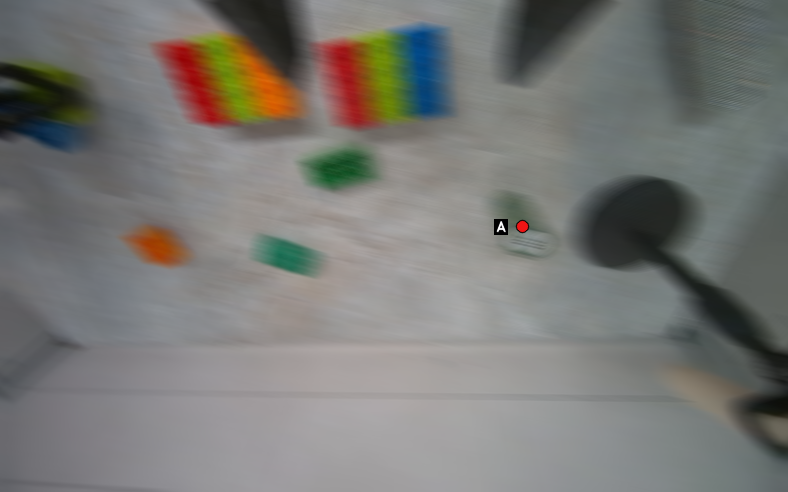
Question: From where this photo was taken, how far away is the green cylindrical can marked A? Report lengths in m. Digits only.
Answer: 0.265

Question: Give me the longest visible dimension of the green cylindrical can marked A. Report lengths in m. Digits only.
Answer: 0.072

